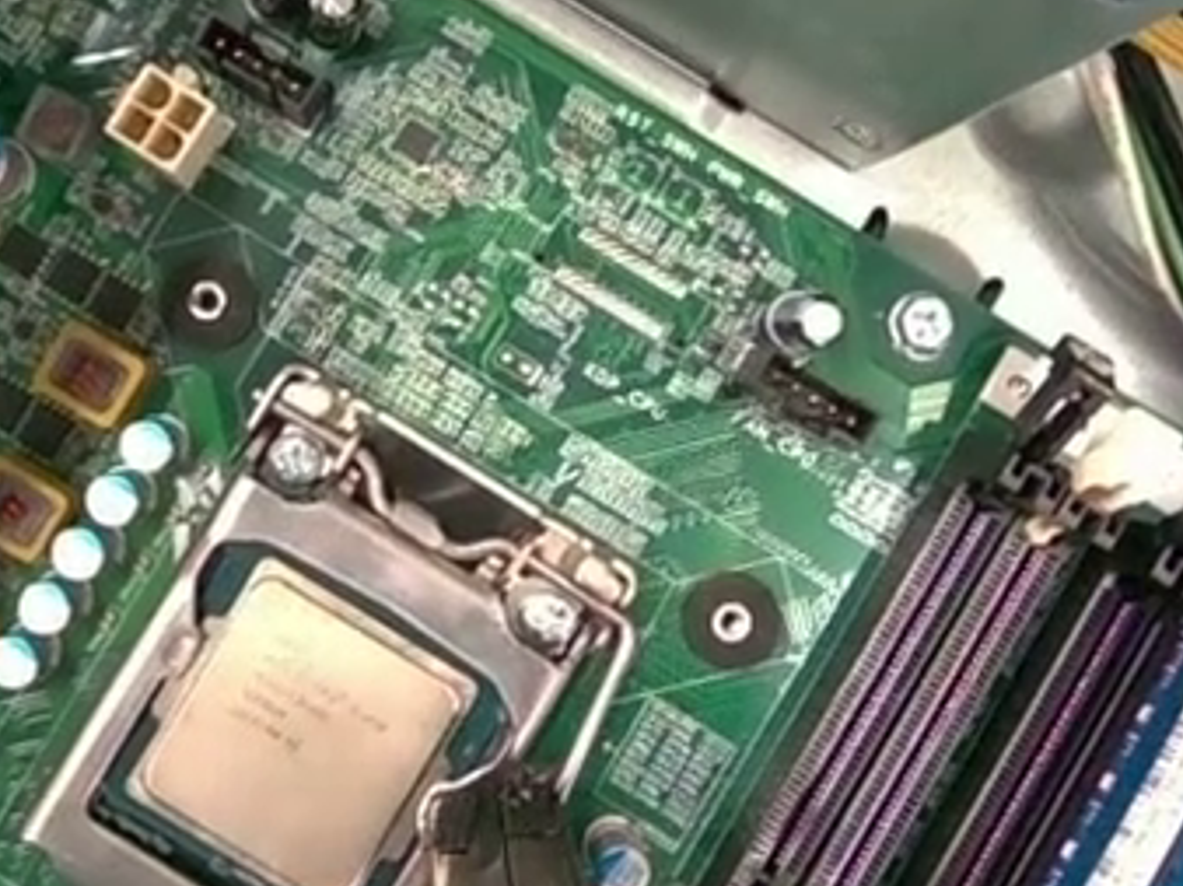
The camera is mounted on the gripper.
**Camera distance of the cpu? I need it in cm.**
It's roughly 16.5 cm from the lens.

**Camera distance of the motherboard? I need it in cm.**
It's roughly 17.5 cm from the lens.

**Camera distance of the blue memory module? I need it in cm.**
It's roughly 14.9 cm from the lens.

**Not the length, the width: how wide is the cpu? I need it in cm.**
Close to 3.1 cm.

